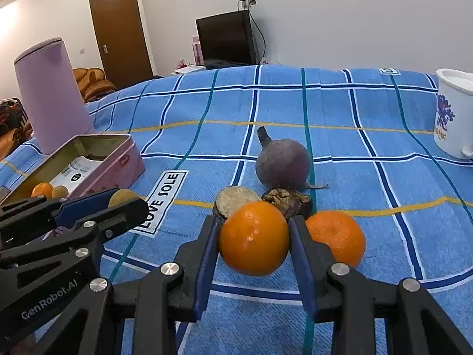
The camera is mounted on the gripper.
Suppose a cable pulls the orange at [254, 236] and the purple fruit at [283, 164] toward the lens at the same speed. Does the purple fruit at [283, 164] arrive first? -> no
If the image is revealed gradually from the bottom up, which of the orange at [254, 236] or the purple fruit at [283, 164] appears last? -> the purple fruit
